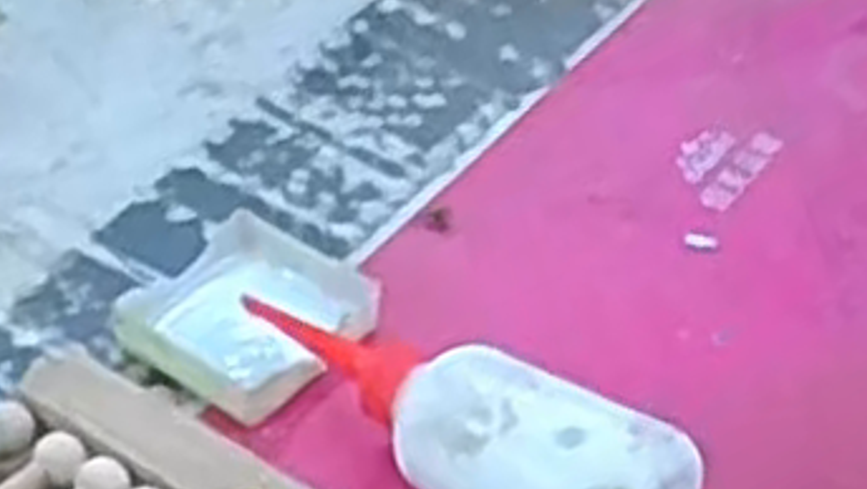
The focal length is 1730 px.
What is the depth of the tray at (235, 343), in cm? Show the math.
Edges: (113, 328), (377, 286)
True span: about 10.0 cm
Span in pixels = sqrt((377 - 113)^2 + (328 - 286)^2) = 267 px
Depth = focal length * true span / span in pixels = 1730 * 10.0 / 267 = 64.8 cm
